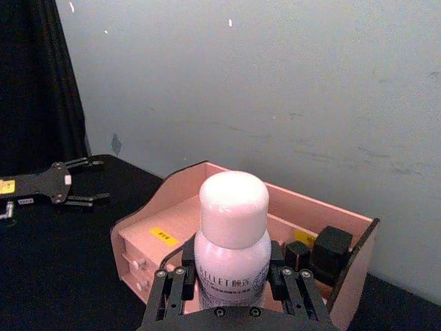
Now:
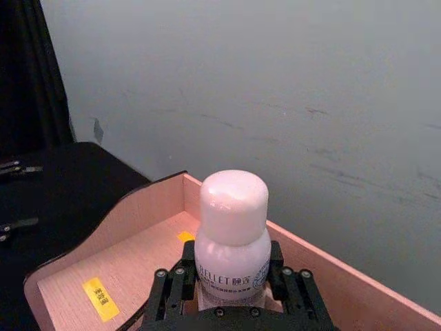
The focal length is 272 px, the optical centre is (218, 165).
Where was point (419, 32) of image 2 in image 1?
[348, 65]
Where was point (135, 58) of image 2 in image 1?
[156, 82]
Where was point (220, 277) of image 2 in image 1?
moved
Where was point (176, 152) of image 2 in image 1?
[190, 154]
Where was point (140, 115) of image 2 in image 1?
[158, 127]
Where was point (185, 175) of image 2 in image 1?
[207, 163]
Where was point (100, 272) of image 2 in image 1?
[159, 224]
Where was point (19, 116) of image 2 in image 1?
[44, 135]
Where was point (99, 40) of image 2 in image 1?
[123, 69]
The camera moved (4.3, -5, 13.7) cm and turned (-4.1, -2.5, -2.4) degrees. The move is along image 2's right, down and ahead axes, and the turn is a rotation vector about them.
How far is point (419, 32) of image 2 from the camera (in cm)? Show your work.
Match in image 1: (348, 65)
Lens distortion: small
Without the rotation = (348, 65) rotated by (4.1, 2.5, 2.4) degrees = (372, 46)
Parallax in x = 372 - 419 = -47 px
Pixels from centre = 372 - 218 = 154 px
Depth = (focal length * move right - pixels from centre * move ahead) / parallax = (272 * 4.3 - 154 * 13.7) / (-47) = (1169.6 - 2109.8) / (-47) = -940.2 / (-47) = 20.0 cm
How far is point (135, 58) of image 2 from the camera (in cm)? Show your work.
Match in image 1: (156, 82)
Lens distortion: small
Without the rotation = (156, 82) rotated by (4.1, 2.5, 2.4) degrees = (171, 59)
Parallax in x = 171 - 135 = 36 px
Pixels from centre = 171 - 218 = -47 px
Depth = (focal length * move right - pixels from centre * move ahead) / parallax = (272 * 4.3 - (-47) * 13.7) / 36 = (1169.6 - (-643.9)) / 36 = 1813.5 / 36 = 50.4 cm
